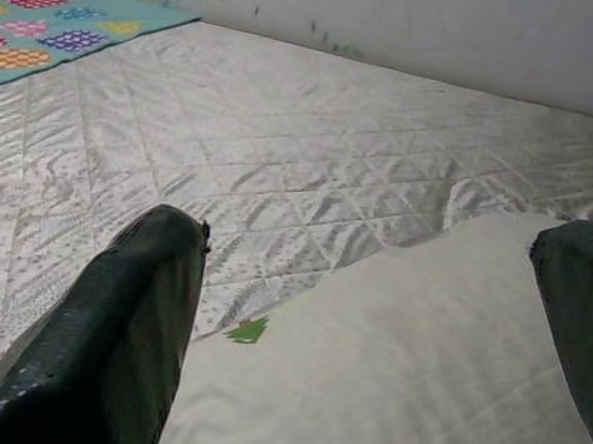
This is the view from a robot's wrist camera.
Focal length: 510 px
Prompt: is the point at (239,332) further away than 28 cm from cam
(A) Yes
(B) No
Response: A

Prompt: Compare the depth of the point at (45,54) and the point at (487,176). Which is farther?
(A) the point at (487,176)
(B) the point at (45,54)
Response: B

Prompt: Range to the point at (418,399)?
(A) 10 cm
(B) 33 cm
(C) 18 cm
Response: B

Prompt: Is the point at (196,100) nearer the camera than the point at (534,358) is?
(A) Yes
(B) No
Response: B

